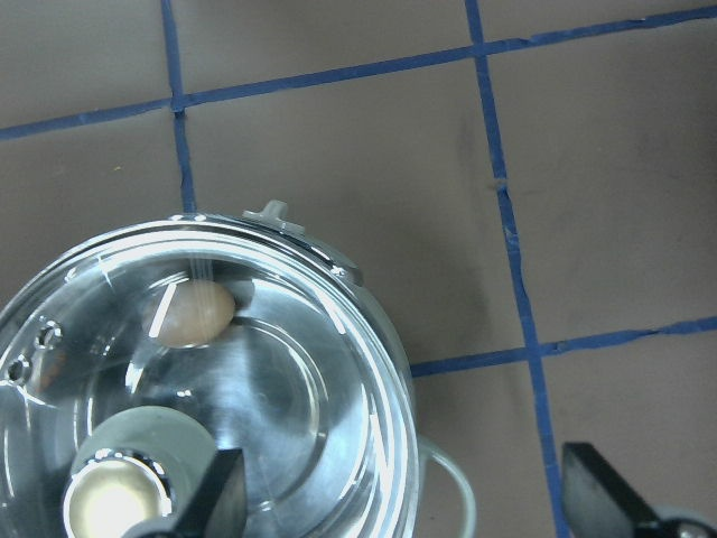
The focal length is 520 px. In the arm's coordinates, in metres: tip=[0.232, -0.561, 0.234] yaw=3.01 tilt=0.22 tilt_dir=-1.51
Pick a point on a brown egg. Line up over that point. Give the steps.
Brown egg: pixel (191, 314)
Spot straight below the gripper: (395, 411)
Gap right in the picture ≈ -0.128 m
Gap up in the picture ≈ 0.054 m
Picture right, in the arm's axes = (cos(yaw), sin(yaw)) = (cos(3.01), sin(3.01)) = (-0.991, 0.131)
Picture up, in the arm's axes = (-sin(yaw), cos(yaw)) = (-0.131, -0.991)
Move = gap right · picture right + gap up · picture up = -0.128 · (-0.991, 0.131) + 0.054 · (-0.131, -0.991) = (0.120, -0.070) m
New position = tip + move = (0.232, -0.561) + (0.120, -0.070) = (0.352, -0.631) m
Length of the move = √(0.120² + (-0.070)²) = 0.139 m
Lined up before moving (within 0.02 m)? 0.139 ≥ 0.02, so no
